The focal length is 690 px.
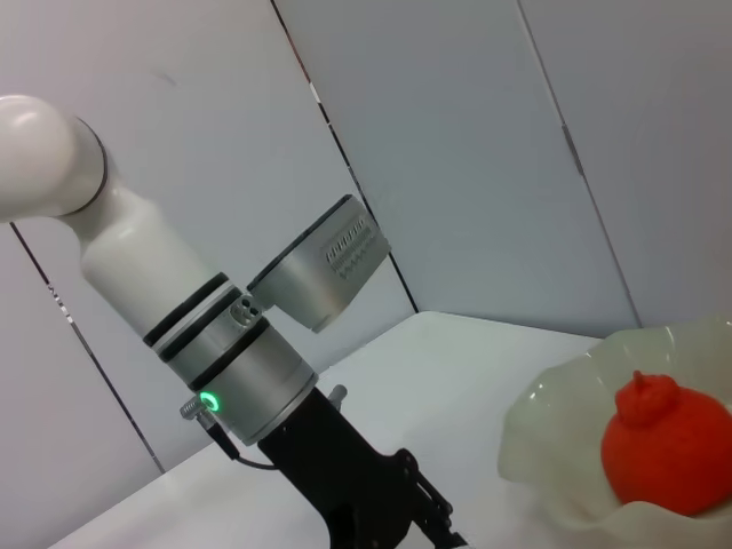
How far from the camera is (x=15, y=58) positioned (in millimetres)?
783

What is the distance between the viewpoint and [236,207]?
897mm

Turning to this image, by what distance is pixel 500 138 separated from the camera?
26.63 inches

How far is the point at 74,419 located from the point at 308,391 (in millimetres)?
557

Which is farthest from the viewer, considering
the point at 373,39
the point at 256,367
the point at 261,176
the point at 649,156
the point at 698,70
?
the point at 261,176

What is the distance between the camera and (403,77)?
0.76 m

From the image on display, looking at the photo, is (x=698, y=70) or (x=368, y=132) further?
(x=368, y=132)

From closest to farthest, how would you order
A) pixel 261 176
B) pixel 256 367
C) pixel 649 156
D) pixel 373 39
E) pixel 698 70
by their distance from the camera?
pixel 256 367
pixel 698 70
pixel 649 156
pixel 373 39
pixel 261 176

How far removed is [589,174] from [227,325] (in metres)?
0.37

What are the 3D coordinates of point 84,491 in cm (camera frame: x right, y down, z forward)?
(-34.8, 25.8, 84.0)

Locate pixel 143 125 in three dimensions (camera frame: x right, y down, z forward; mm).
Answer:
(-278, -183, 844)

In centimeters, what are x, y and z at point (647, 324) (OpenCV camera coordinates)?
(24.9, 4.4, 63.3)

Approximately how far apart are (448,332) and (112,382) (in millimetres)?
418

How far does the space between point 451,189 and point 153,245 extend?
463 millimetres

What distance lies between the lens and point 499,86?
641 millimetres

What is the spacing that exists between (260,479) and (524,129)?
43.9 cm

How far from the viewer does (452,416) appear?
0.67 meters

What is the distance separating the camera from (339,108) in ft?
2.97

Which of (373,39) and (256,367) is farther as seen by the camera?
(373,39)

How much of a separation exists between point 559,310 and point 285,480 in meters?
0.33

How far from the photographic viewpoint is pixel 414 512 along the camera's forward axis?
38.8 centimetres

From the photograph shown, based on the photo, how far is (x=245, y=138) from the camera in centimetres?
89.7

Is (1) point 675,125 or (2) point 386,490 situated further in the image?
(1) point 675,125
